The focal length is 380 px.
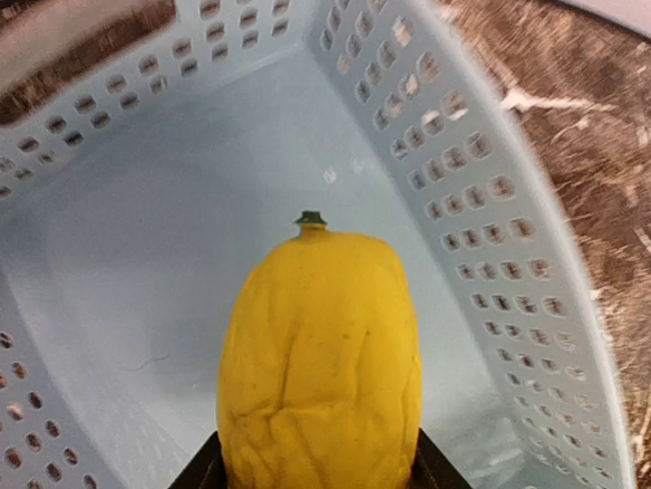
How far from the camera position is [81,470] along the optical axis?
12.3 cm

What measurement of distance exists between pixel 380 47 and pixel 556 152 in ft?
0.46

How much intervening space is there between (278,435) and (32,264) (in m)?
0.16

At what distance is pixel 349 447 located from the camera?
0.06 meters

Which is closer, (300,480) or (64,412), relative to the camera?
(300,480)

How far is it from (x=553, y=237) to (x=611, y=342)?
17.1 cm

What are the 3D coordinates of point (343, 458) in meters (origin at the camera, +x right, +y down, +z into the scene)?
(0.004, 0.039, 0.062)

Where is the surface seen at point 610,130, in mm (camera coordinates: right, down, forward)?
(203, -81, 212)

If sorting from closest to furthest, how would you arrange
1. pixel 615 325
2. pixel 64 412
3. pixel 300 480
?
pixel 300 480 < pixel 64 412 < pixel 615 325

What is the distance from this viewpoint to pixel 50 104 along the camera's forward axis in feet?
0.36

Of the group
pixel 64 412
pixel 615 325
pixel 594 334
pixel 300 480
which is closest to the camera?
pixel 300 480

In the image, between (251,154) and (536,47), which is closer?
(251,154)

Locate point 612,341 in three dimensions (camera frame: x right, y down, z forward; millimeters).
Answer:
(193, 64, 201)

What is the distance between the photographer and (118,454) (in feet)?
0.48

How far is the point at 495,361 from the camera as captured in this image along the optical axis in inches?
6.67

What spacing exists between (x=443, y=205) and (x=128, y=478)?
19.2 cm

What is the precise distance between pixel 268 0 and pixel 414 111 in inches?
2.82

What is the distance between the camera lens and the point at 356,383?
6.7 cm

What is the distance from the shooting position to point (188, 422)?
0.15 m

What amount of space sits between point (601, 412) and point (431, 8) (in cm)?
15.1

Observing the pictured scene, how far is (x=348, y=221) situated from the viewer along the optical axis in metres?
0.17

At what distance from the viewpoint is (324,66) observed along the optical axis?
170 millimetres

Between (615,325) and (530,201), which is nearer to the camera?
(530,201)
